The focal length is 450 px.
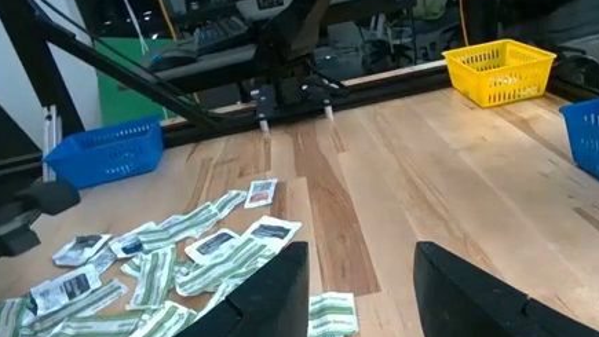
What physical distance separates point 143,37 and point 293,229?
3.60 metres

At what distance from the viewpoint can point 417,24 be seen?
120.20 inches

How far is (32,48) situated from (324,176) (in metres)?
0.47

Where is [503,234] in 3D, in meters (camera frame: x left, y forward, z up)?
(-0.165, 0.353, -0.054)

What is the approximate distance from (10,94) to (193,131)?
282.5 centimetres

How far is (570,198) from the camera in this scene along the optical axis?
0.38m

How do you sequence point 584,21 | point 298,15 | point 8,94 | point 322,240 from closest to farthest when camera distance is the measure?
point 322,240
point 298,15
point 8,94
point 584,21

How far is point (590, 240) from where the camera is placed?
1.059 feet

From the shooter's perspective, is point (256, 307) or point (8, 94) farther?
point (8, 94)

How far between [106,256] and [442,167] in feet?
1.19

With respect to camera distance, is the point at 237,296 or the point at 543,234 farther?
the point at 543,234

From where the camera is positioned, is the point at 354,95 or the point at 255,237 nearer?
the point at 255,237

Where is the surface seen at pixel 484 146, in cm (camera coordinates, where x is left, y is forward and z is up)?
(-21.3, 50.7, 2.5)

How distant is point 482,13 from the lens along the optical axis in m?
2.55

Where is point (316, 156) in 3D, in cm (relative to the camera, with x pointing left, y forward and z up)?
(-2.3, 58.9, 1.6)

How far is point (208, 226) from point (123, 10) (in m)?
3.59

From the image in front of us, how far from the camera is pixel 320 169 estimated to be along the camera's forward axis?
0.55 m

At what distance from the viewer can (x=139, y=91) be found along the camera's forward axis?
71.0cm

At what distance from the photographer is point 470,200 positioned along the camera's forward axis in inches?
16.22

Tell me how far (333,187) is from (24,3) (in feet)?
1.64

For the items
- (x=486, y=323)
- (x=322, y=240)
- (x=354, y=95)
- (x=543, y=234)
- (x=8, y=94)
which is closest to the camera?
(x=486, y=323)

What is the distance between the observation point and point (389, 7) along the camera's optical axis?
106.8 cm

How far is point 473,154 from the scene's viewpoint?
49.4 cm
